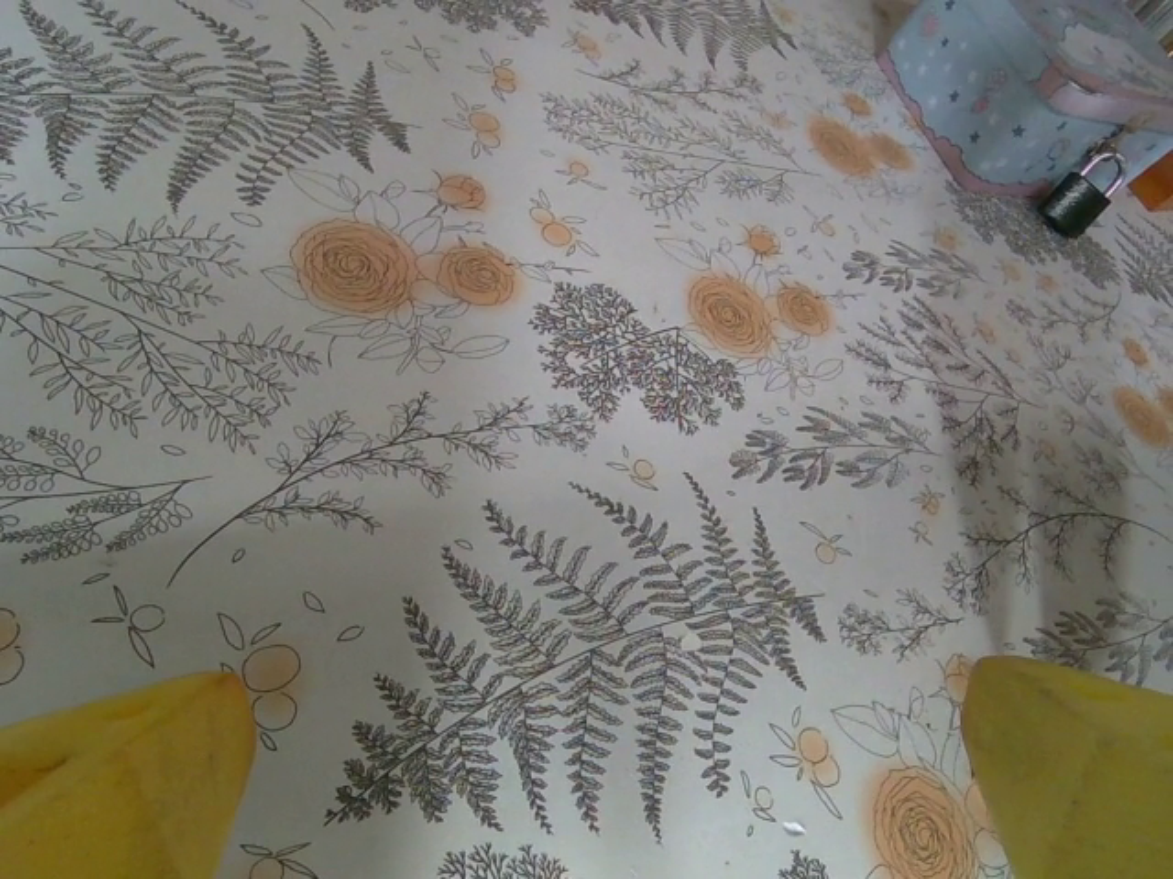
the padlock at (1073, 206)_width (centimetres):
3.0
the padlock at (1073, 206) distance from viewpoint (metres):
0.440
